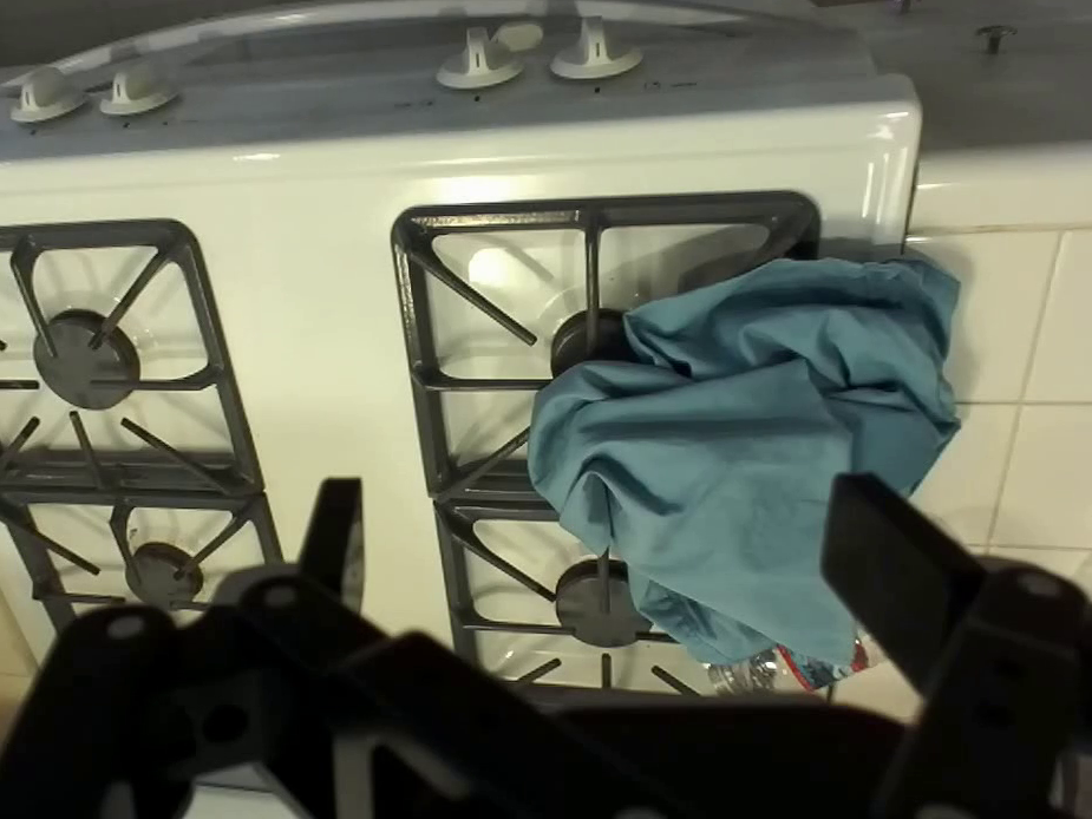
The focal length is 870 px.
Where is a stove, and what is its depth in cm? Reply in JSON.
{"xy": [224, 295], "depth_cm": 62.1}
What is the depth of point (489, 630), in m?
0.74
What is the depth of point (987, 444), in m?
0.56
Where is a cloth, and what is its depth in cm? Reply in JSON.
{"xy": [780, 390], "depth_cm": 51.2}
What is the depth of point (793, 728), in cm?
9.2
